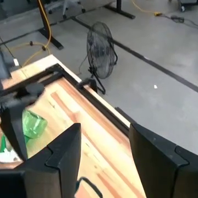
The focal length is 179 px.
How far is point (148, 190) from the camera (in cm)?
8.0
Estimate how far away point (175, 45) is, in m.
2.40
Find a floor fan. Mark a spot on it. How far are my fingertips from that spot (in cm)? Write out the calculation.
Where the fingertips would meet: at (108, 129), depth: about 10.9 cm
Floor fan: at (102, 46), depth: about 180.2 cm
Ahead = object depth - fingertip depth = 180.2 - 10.9 = 169.3 cm
Right of the fingertips: about 9.7 cm
Down from the fingertips: about -55.4 cm
Distance = sqrt(ahead^2 + right^2 + down^2) = sqrt(169.3^2 + 9.7^2 + (-55.4)^2) = 178.4 cm
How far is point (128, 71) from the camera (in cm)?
209.0
